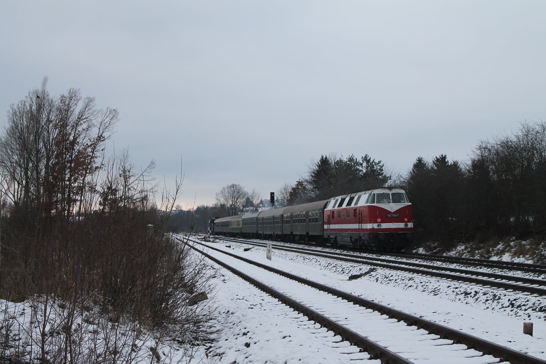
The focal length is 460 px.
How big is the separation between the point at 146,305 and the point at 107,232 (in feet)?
4.83

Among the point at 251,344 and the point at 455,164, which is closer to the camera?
the point at 251,344

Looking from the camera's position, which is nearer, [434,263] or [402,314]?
[402,314]

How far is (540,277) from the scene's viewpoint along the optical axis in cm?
1223

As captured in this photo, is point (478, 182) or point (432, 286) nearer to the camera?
point (432, 286)

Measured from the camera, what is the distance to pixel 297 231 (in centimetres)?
3634

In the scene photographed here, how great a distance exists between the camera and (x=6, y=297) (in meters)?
6.50

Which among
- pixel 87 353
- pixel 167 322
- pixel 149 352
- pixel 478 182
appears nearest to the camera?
pixel 87 353

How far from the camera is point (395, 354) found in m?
5.54

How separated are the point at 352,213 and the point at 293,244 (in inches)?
531

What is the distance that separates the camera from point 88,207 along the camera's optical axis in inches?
259

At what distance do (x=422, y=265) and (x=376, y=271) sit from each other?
167 centimetres

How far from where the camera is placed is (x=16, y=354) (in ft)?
15.0

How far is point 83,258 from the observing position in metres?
5.75

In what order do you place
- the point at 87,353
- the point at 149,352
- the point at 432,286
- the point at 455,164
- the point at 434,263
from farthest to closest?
the point at 455,164, the point at 434,263, the point at 432,286, the point at 149,352, the point at 87,353

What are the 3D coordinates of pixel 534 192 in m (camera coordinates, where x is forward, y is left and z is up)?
(20.92, -11.96, -0.47)

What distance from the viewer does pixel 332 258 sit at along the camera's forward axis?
20.2 metres

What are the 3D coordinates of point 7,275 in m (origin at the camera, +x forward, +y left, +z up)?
(6.62, 3.83, -1.34)

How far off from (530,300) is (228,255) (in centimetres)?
1847

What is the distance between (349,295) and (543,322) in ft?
12.1

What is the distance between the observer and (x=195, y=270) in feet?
30.4

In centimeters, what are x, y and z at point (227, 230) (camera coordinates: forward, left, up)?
(6712, 670, -710)

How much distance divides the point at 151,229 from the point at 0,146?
2208cm
